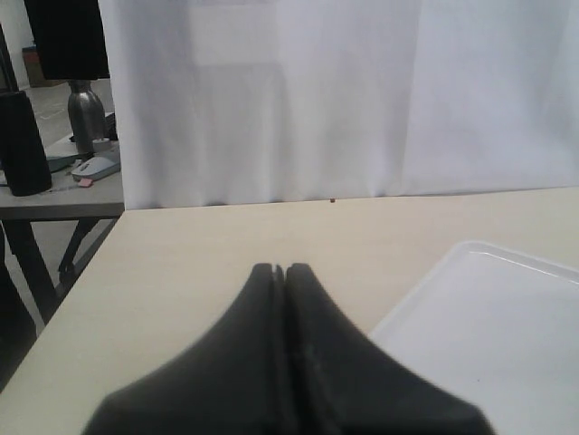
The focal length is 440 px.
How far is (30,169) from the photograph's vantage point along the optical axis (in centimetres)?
95.3

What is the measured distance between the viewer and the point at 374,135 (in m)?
0.658

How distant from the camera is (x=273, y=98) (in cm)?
63.0

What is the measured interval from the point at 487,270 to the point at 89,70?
2.959 feet

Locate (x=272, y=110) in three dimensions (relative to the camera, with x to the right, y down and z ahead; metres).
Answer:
(-0.022, -0.125, 0.638)

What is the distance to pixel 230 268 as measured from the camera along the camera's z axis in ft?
1.760

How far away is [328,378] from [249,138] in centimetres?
60.5

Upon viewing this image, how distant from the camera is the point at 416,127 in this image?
655 mm

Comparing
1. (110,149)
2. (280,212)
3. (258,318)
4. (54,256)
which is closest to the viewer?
(258,318)

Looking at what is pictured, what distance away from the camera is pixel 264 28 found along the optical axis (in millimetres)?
589

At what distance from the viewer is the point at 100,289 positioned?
1.694 feet

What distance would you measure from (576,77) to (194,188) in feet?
1.886

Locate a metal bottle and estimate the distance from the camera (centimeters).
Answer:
(84, 113), 113.0 centimeters

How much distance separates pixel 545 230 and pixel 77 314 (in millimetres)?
562

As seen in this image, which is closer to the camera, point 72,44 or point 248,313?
point 248,313

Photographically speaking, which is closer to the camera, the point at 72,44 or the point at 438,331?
the point at 438,331

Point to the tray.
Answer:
(492,317)

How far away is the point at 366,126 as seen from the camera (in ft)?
2.139

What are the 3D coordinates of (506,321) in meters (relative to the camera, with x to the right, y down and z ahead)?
(0.206, 0.117, 0.424)
